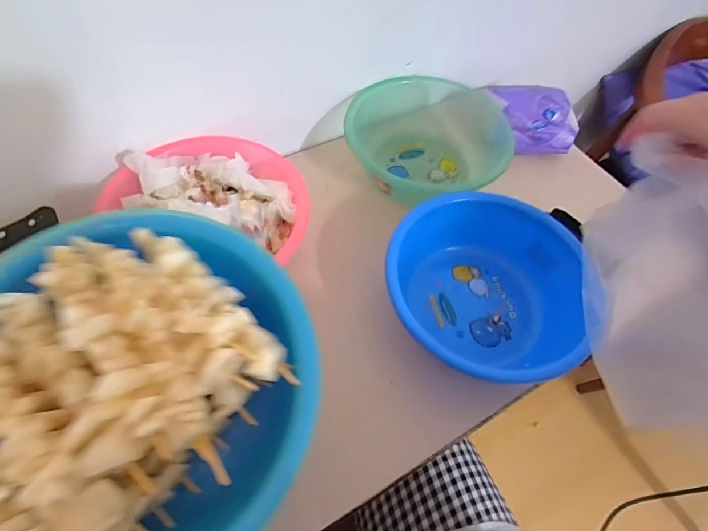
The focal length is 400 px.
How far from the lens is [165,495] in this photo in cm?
25.3

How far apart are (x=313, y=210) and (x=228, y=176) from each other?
130 mm

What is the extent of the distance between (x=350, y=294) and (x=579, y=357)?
24.6cm

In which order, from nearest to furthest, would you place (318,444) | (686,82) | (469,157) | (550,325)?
1. (318,444)
2. (550,325)
3. (469,157)
4. (686,82)

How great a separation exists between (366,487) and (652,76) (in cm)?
100.1

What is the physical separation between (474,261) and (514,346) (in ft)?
0.375

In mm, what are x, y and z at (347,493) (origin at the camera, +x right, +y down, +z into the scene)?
(-6, 216, 375)

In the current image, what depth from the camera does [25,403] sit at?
0.210m

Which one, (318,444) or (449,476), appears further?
(449,476)

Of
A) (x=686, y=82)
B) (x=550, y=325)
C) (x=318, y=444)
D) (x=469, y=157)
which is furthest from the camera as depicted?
(x=686, y=82)

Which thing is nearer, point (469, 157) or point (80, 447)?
point (80, 447)

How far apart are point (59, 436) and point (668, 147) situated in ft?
1.614

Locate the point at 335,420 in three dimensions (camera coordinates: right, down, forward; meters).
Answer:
(-0.019, 0.160, 0.409)

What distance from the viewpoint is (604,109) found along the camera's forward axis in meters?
0.971

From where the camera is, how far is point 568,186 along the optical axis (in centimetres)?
61.9

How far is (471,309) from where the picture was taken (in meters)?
0.478

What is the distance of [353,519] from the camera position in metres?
0.570

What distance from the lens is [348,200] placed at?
1.818 ft

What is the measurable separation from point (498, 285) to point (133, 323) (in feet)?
1.349

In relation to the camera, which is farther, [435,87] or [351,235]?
[435,87]

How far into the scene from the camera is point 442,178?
59.0 centimetres

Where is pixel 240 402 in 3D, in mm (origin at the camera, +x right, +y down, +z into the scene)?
(-77, 93, 268)

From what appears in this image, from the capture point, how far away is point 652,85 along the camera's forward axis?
0.840 m
